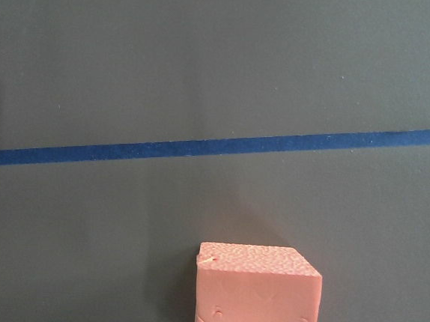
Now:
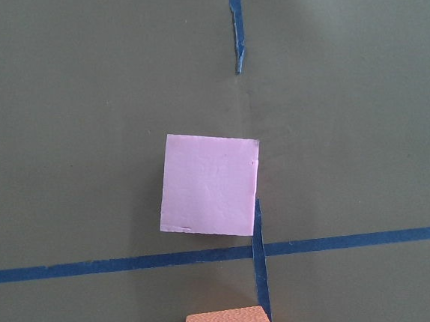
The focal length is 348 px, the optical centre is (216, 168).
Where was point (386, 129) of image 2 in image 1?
[100, 15]
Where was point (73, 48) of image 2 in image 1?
out of view
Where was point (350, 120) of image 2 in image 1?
[54, 2]
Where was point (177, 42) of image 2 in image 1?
out of view
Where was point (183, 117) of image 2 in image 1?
out of view
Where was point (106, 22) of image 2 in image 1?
out of view
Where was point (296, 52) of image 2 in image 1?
out of view
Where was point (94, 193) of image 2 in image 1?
out of view
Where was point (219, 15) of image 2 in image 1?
out of view
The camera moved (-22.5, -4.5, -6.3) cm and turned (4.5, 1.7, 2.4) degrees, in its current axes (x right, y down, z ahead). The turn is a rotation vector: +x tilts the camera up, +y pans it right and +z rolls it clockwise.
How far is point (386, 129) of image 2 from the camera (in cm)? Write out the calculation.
In image 1: (100, 15)
Lens distortion: small
Without the rotation = (100, 15) rotated by (-4.5, -1.7, -2.4) degrees = (86, 50)
Shift in x = 86 - 386 = -300 px
Pixels from centre = 86 - 216 = -130 px
Depth = (focal length * move right - pixels from centre * move ahead) / shift = (348 * (-22.5) - (-130) * (-6.3)) / (-300) = (-7830 - 819) / (-300) = -8649 / (-300) = 28.8 cm
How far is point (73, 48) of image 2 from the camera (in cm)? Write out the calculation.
In image 1: out of view, so can't triangulate
Depth ~ 28.7 cm
